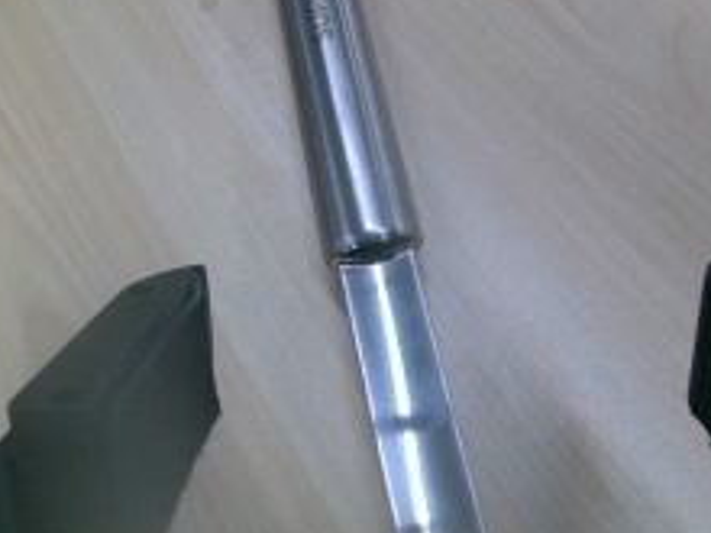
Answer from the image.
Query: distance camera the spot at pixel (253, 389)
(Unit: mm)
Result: ~158 mm.
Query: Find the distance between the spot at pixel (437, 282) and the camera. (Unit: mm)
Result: ~162 mm.
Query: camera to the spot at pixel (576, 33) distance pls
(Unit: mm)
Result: ~184 mm.
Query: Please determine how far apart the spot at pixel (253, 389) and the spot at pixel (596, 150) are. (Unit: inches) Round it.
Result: ~4 in.
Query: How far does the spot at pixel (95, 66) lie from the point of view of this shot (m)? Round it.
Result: ~0.20 m.
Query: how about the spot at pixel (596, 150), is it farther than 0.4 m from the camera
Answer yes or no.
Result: No.
